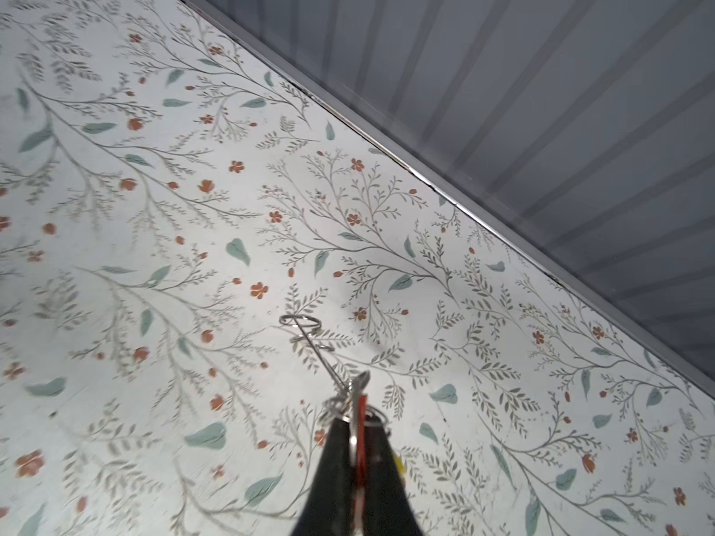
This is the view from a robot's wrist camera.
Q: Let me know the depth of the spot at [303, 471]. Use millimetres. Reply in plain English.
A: Estimated at 266 millimeters.
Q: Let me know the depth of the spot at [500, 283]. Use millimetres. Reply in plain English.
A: Estimated at 378 millimeters.
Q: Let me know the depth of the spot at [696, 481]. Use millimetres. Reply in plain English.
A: Estimated at 349 millimeters.
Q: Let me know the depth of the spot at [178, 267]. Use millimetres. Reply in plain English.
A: Estimated at 297 millimeters.
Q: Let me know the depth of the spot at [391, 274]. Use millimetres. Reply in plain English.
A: Estimated at 348 millimeters.
